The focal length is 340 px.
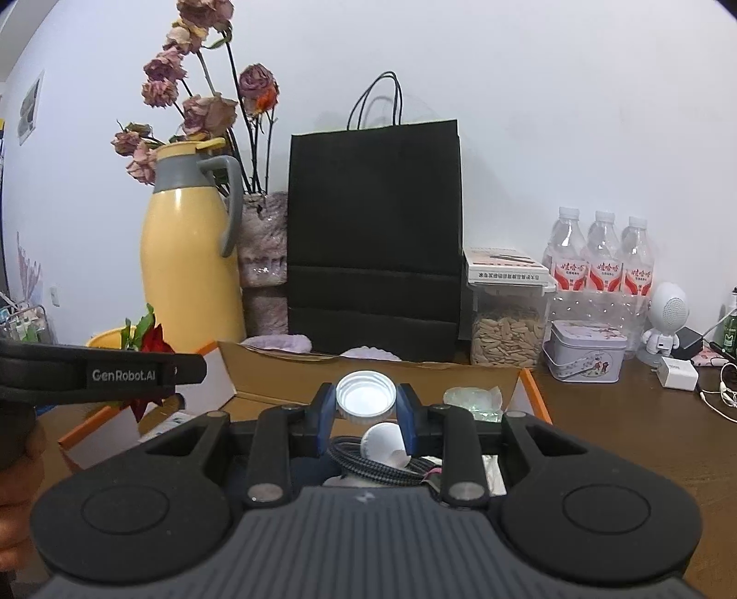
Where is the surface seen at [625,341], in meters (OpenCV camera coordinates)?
(0.343, 0.044, 0.363)

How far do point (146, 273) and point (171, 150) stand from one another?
0.533 ft

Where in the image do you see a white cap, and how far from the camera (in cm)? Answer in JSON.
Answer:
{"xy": [366, 396], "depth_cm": 13.8}

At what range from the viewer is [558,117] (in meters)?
0.419

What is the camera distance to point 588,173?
16.92 inches

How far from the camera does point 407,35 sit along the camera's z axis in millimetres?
447

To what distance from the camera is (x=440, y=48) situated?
440mm

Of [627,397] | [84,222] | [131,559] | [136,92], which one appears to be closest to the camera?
[131,559]

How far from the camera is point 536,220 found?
1.578 feet

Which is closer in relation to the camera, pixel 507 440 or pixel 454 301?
pixel 507 440

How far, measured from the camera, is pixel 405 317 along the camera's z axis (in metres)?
0.468

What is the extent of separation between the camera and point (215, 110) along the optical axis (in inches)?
15.15

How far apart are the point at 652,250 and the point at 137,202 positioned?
112.2cm

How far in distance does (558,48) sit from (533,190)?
0.878 feet

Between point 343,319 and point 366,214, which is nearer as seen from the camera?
point 366,214

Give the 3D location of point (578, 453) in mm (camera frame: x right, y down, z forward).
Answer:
(50, 35, 66)

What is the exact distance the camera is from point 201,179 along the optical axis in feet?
1.250

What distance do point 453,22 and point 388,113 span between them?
0.214m
